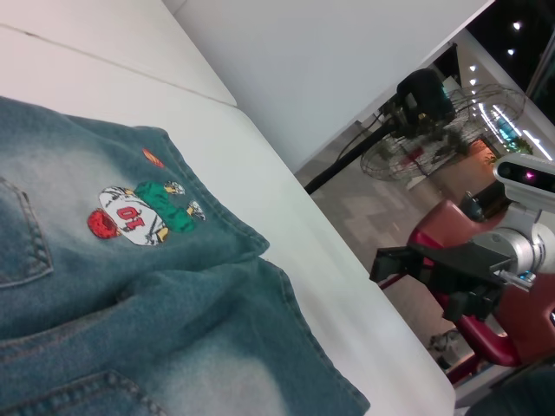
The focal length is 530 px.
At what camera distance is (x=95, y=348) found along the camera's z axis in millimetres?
276

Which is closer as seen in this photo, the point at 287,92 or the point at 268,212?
the point at 268,212

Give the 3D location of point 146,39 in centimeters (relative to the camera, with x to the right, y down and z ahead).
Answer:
(-18.1, -24.8, 76.9)

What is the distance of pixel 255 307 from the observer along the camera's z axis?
1.501 feet

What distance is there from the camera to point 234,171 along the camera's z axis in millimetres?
692

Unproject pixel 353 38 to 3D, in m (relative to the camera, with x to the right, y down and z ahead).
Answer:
(0.138, -0.291, 0.896)

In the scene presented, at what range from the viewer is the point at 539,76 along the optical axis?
4.301 m

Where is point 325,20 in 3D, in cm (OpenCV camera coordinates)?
(9.2, -32.5, 90.6)

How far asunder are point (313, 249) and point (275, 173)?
0.158 metres

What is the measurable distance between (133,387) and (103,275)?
76mm

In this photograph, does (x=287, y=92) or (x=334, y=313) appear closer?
(x=334, y=313)

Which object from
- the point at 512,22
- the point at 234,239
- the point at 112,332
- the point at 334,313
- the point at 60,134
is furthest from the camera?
the point at 512,22

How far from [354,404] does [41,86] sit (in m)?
0.392

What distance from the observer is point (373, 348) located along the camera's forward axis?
660mm

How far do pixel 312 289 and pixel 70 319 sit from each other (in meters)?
0.378

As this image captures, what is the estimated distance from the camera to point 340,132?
0.928m

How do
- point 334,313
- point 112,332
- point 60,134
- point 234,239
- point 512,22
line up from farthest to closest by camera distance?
point 512,22, point 334,313, point 234,239, point 60,134, point 112,332

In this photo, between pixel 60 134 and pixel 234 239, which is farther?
pixel 234 239

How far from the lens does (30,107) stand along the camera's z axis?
391 mm

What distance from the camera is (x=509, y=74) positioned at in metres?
4.514

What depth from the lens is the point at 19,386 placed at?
233 mm

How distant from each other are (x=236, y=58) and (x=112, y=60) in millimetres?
382

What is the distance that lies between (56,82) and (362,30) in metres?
0.566
